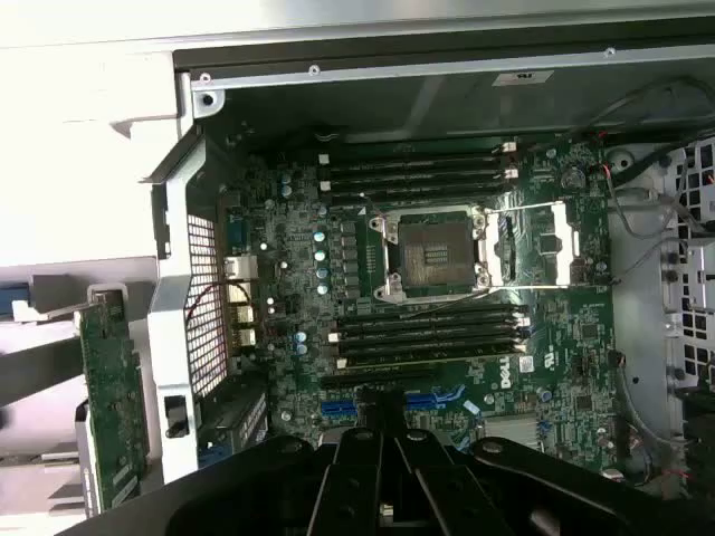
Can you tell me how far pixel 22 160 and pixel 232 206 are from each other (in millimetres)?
202

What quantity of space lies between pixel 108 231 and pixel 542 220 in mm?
362

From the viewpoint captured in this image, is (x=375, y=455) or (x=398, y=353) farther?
(x=398, y=353)

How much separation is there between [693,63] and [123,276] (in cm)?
41.3

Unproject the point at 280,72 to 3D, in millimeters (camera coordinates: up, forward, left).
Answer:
(93, 202, 35)

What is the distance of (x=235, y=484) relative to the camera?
8.7 cm

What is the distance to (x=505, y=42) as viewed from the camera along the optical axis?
8.09 inches

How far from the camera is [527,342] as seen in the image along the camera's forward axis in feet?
1.171

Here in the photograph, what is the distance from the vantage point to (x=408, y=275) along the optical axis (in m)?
0.353

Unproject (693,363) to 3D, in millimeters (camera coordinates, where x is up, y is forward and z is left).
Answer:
(-75, 362, -280)

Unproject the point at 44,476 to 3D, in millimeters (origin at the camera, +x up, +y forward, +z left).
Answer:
(-171, 366, 263)

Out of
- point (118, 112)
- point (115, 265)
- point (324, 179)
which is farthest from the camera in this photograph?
point (115, 265)

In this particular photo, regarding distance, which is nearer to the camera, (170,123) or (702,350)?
(170,123)

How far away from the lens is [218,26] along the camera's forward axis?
0.246 metres

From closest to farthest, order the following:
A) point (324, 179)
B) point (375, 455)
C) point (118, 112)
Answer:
point (375, 455) < point (118, 112) < point (324, 179)

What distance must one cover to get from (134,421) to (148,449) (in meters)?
0.033

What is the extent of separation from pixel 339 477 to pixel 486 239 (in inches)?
11.52

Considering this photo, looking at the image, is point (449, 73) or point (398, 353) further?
point (398, 353)

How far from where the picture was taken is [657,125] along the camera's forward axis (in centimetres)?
35.9

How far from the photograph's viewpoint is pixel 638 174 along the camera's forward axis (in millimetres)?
373

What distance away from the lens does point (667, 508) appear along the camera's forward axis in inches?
3.12

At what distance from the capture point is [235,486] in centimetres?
8.6

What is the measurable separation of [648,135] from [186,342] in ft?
1.305
